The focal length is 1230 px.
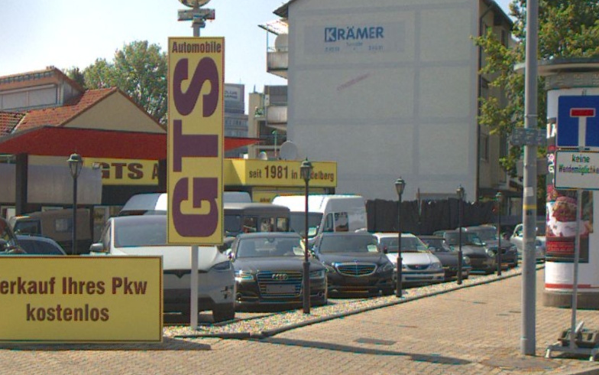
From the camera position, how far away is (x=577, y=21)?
2430 inches

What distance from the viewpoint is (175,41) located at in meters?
16.2

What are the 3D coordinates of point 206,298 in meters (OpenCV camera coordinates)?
(-1.38, 1.58, 18.32)

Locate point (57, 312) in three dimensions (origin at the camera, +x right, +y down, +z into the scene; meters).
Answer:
(-3.02, 1.49, 15.24)

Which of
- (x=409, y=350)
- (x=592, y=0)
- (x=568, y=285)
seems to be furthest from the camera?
(x=592, y=0)

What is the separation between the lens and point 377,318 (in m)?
18.8

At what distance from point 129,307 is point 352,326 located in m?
3.52

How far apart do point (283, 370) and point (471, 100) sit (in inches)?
2022

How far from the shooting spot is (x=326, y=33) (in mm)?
66070

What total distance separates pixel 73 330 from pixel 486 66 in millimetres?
48329

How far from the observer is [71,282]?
15.2 m

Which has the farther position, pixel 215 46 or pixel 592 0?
pixel 592 0

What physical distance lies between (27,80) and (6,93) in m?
2.81

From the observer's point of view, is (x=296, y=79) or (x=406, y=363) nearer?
(x=406, y=363)

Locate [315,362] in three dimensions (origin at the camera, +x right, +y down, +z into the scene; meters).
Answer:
(0.18, 1.89, 14.02)

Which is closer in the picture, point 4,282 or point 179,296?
point 4,282

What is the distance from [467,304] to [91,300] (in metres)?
9.22

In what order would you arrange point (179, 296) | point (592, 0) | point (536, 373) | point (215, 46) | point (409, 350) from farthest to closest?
point (592, 0) → point (179, 296) → point (215, 46) → point (409, 350) → point (536, 373)

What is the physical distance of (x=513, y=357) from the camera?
14.6 m

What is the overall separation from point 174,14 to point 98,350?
15.2 ft

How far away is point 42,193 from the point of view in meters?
42.4

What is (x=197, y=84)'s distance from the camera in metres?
16.2

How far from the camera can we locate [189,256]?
18.5 meters
